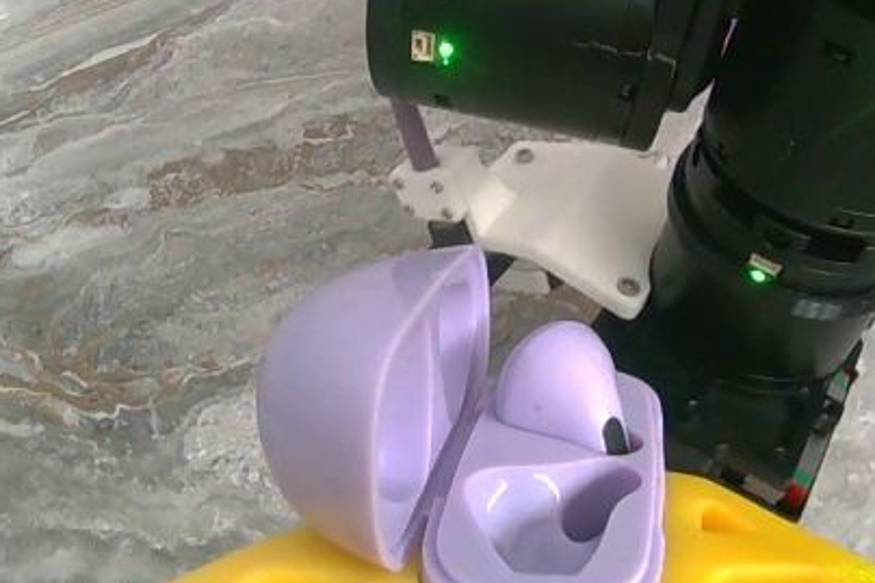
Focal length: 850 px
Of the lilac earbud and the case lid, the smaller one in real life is the lilac earbud.
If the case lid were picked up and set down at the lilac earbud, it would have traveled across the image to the right.
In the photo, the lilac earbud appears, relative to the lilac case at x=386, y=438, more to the right.
